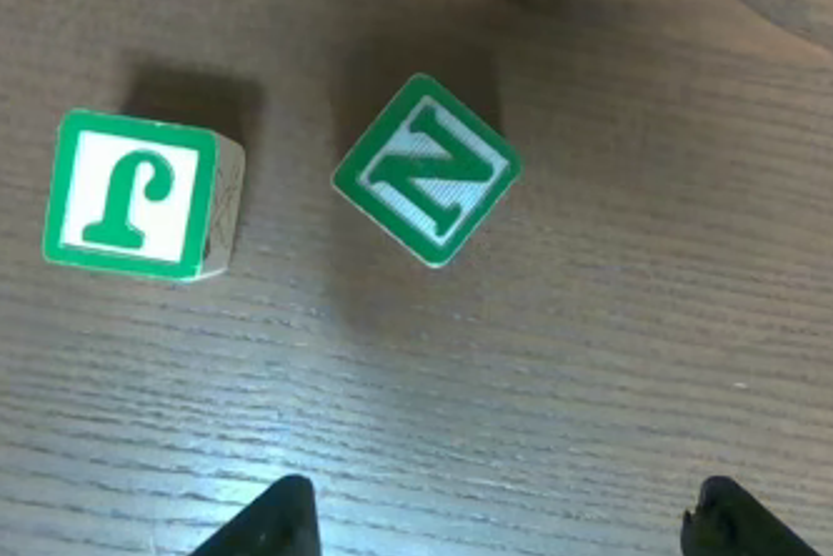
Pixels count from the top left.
depth at the green block at column 426, row 174: 6.5 in
the green block at column 426, row 174 breadth: 1.1 in
